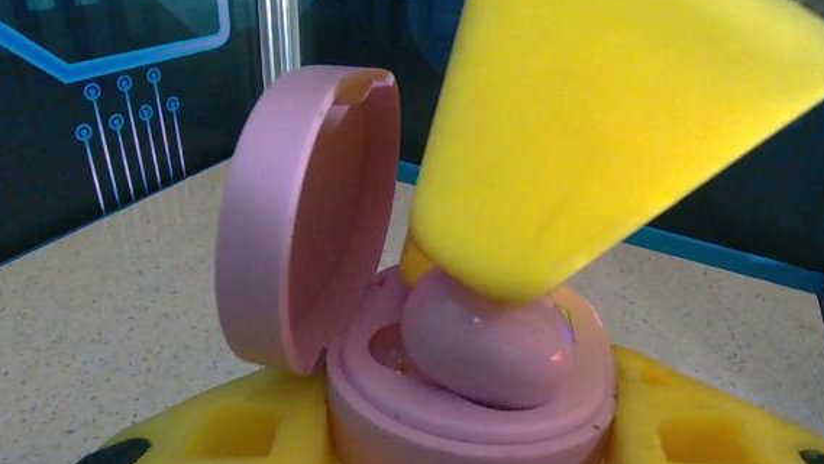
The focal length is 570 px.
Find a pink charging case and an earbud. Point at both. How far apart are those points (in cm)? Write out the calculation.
Pink charging case: pixel (420, 448), depth ≈ 5.8 cm
Earbud: pixel (485, 342), depth ≈ 6.0 cm
Difference in the image plane ≈ 1.2 cm
Depth difference = 6.0 − 5.8 = 0.2 cm
Distance = √(difference in the image plane² + depth difference²) = √(1.2² + 0.2²) = 1.2 cm
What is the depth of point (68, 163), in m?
0.571
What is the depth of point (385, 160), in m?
0.101
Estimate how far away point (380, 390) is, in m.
0.062
